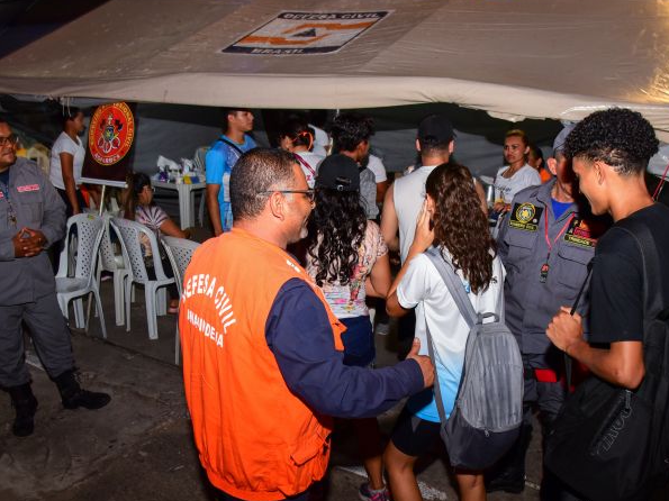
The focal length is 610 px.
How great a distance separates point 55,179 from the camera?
7275 mm

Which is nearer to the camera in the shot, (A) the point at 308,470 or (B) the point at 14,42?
(A) the point at 308,470

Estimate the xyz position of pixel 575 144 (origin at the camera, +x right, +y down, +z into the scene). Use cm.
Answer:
(82, -36, 206)

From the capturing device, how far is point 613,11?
4953mm

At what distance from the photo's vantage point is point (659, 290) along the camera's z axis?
188 centimetres

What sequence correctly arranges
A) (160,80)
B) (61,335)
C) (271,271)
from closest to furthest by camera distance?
1. (271,271)
2. (61,335)
3. (160,80)

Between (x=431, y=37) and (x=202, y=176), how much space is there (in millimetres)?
4260

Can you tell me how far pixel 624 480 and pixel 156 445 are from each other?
3080mm

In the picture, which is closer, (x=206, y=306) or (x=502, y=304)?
(x=206, y=306)

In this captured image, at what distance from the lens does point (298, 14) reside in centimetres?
634

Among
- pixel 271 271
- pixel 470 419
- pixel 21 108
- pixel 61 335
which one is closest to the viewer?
pixel 271 271

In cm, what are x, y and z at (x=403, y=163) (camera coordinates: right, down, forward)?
(82, -104, 733)

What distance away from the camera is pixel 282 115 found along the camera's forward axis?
8.18 metres

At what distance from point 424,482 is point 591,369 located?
2040 millimetres

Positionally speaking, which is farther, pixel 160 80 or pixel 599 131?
pixel 160 80

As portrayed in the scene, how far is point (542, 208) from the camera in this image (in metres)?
3.14

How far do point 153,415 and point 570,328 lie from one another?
10.9 ft

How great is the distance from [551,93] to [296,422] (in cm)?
281

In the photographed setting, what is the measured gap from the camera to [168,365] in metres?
5.25

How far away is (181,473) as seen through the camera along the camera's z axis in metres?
3.82

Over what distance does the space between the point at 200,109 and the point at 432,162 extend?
5.67 m

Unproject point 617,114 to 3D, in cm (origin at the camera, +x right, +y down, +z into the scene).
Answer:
(94, -45, 199)

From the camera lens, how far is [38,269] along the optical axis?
4.23 m
